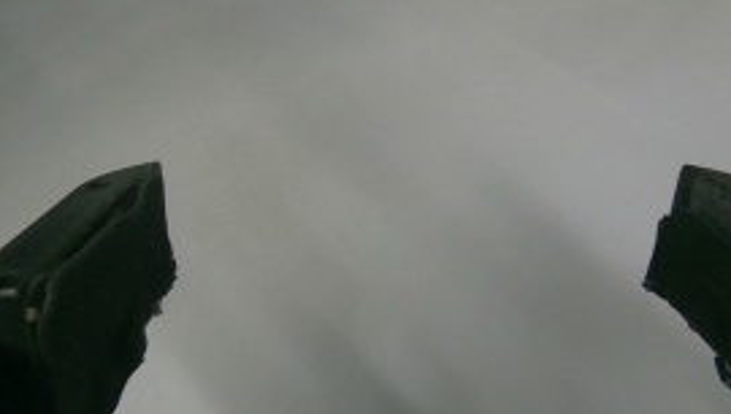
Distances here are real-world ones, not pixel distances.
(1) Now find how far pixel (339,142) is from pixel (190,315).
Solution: 77 mm
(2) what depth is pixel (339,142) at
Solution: 209 mm
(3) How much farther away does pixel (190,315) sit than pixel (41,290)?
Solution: 119 mm
